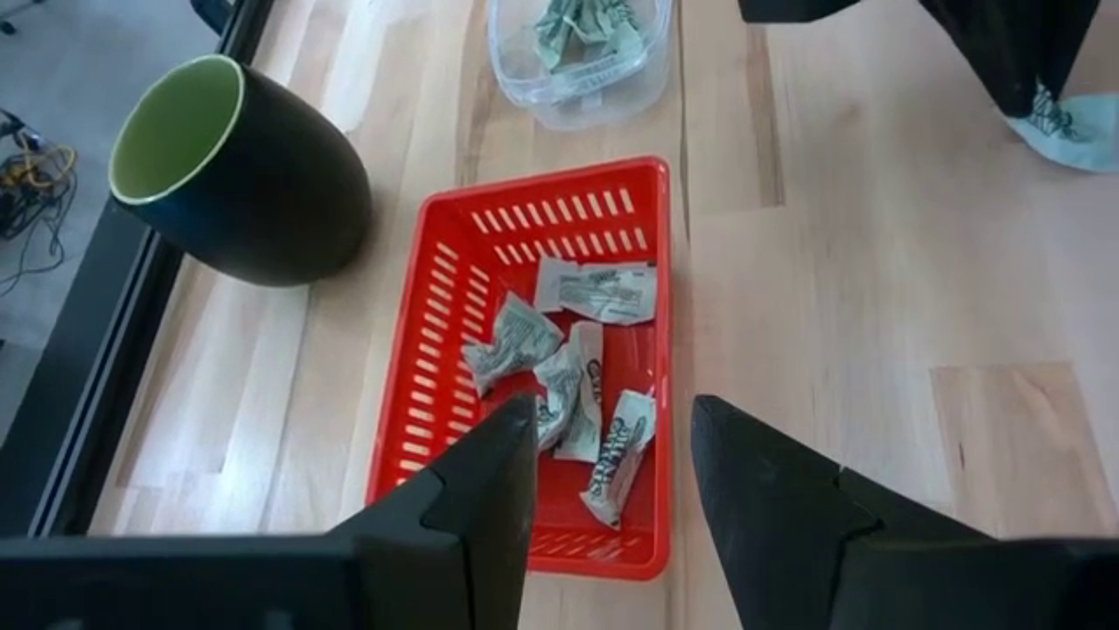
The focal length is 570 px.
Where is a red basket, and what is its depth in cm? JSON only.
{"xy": [525, 368], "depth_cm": 26.1}
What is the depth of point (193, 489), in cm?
31.7
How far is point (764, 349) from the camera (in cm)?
23.4
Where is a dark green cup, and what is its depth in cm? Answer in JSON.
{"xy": [247, 167], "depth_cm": 25.7}
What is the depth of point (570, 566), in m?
0.176
